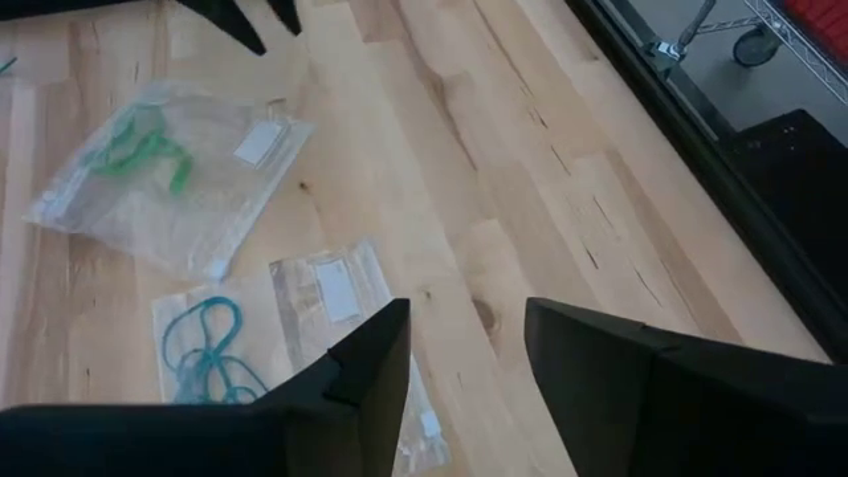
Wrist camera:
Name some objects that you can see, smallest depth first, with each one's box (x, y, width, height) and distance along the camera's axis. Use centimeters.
1. blue string: [162, 297, 107, 107], 27.6 cm
2. clear plastic zip bag: [152, 241, 298, 236], 28.6 cm
3. clear plastic zip bag: [25, 82, 288, 199], 34.0 cm
4. green string: [83, 105, 110, 90], 35.6 cm
5. metal wire cart: [647, 0, 201, 105], 105.3 cm

